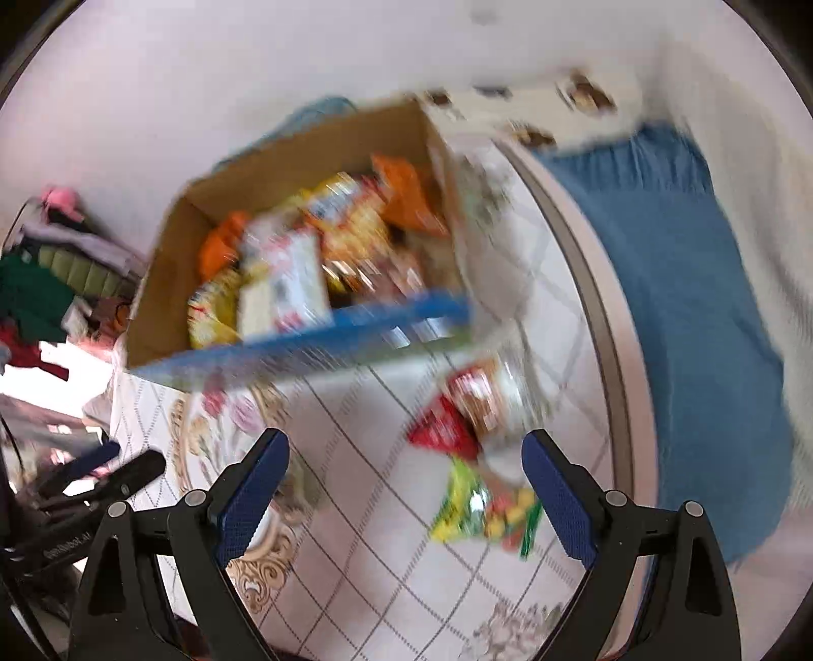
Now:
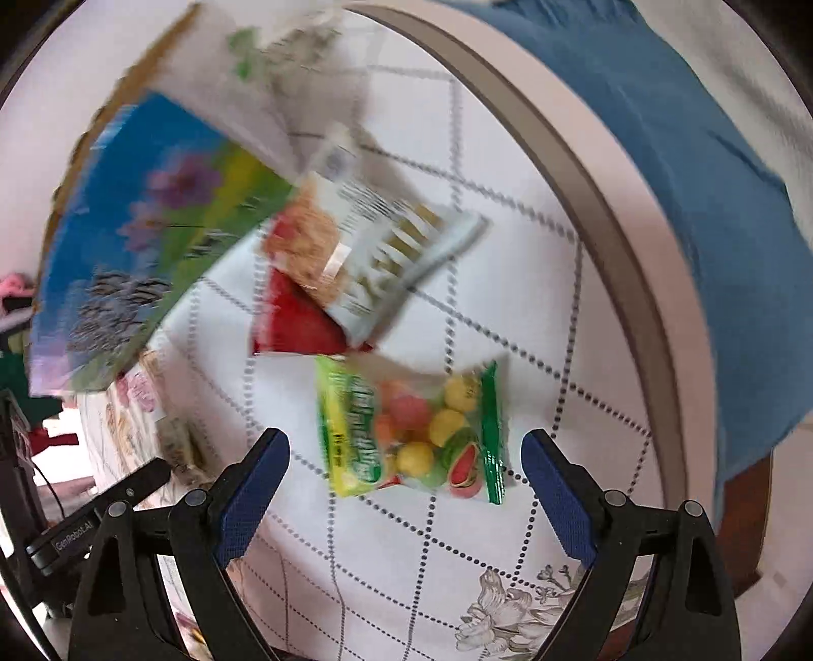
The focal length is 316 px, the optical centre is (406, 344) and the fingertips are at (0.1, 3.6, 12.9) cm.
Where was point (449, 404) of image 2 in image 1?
[518, 502]
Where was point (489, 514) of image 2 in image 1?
[517, 564]
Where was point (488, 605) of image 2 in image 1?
[493, 625]
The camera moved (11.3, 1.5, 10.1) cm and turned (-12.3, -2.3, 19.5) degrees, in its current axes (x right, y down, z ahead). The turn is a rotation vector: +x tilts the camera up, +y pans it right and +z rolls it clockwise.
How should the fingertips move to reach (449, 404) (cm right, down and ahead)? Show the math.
In image 1: (518, 502)
Lens distortion: too large to triangulate
Estimated depth ≈ 13.3 cm
Right of the camera = (x - centre x) · depth / focal length = (449 - 406) · 13.3 / 316 = 1.8 cm
Down from the camera = (y - centre y) · depth / focal length = (404 - 344) · 13.3 / 316 = 2.5 cm
From the fingertips = (right, down, depth) - fingertips = (1.8, 2.5, 13.3) - (0.1, 3.6, 12.9) = (1.7, -1.1, 0.4) cm
Is that point where the fingertips would close? maybe
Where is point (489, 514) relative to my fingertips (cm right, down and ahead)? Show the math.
In image 1: (517, 564)
Lens distortion: too large to triangulate
Estimated depth ≈ 13.5 cm
Right of the camera ≈ 4.1 cm
Down from the camera ≈ 8.3 cm
From the fingertips = (right, down, depth) - fingertips = (4.1, 8.3, 13.5) - (0.1, 3.6, 12.9) = (4.0, 4.7, 0.6) cm
Is that point where the fingertips would close? no
